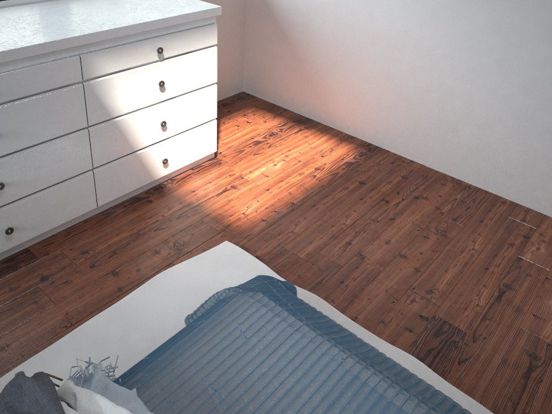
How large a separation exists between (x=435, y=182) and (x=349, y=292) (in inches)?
40.2

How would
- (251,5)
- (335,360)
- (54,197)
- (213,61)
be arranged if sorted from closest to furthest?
(335,360) → (54,197) → (213,61) → (251,5)

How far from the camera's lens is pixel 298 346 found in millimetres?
1550

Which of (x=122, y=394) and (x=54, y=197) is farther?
(x=54, y=197)

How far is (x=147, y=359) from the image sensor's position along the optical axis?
59.9 inches

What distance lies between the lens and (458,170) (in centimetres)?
287

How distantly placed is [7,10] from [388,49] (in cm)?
194

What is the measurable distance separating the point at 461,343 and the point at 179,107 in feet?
5.27

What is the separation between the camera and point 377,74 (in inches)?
115

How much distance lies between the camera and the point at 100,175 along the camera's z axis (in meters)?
2.35

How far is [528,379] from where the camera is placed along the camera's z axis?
1874 mm

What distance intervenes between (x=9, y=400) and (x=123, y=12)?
1654 mm

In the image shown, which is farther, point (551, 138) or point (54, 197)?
point (551, 138)

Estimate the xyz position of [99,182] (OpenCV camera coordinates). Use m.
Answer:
(-0.80, -0.11, 2.36)

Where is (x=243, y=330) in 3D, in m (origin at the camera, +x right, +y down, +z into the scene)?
(-0.10, 0.35, 1.59)

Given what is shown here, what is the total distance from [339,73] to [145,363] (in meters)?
2.16

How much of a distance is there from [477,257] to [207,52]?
1.60m

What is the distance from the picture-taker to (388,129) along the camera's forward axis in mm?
3052

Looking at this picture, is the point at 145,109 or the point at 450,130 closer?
the point at 145,109

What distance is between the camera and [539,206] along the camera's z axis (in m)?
2.66

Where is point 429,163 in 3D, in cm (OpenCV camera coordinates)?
(89, -25, 297)

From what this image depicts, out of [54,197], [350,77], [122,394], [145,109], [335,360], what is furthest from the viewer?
[350,77]

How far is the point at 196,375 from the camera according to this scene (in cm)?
146
